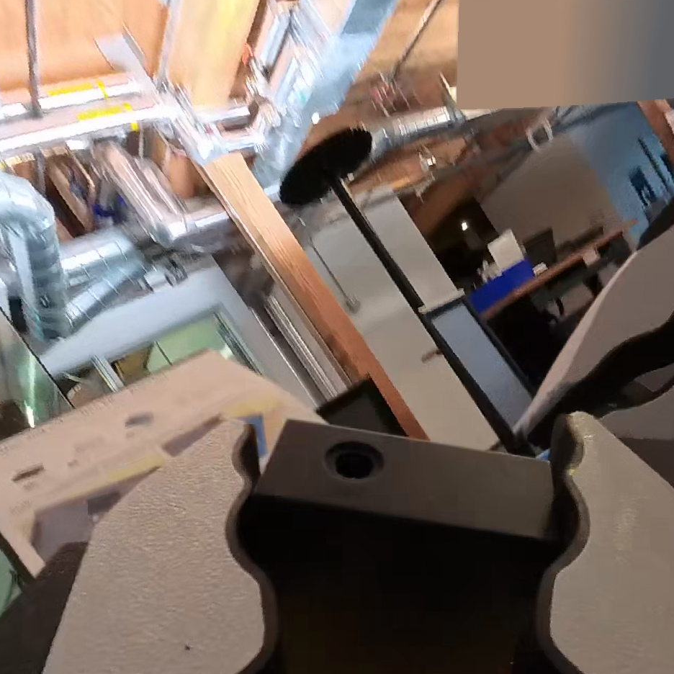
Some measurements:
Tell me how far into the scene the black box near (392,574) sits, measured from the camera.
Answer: That's 0.3 ft.
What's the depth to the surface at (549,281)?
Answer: Depth: 9.2 ft.
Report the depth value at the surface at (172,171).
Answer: Maybe 12.8 ft.
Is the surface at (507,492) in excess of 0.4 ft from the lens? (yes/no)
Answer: No.
